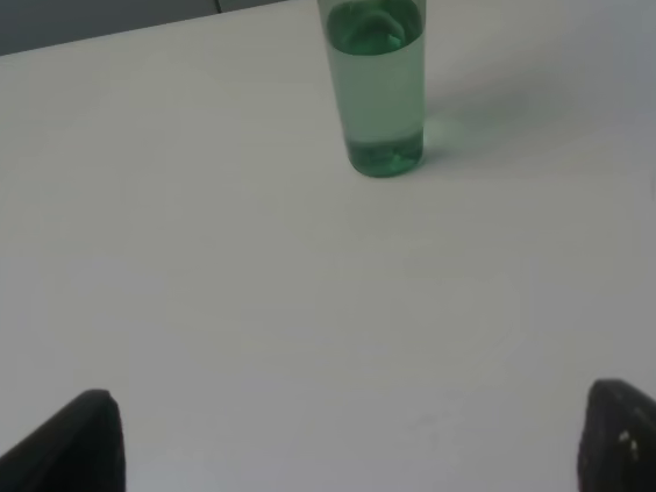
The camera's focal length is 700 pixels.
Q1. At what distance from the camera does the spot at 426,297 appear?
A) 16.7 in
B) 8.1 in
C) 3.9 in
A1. A)

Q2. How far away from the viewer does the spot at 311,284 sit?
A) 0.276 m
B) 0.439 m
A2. B)

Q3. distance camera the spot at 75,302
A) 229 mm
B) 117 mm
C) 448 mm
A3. C)

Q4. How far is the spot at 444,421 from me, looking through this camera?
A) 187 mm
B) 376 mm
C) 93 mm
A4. B)

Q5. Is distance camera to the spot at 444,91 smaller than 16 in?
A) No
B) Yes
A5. A)

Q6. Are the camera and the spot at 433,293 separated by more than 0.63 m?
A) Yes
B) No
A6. B)

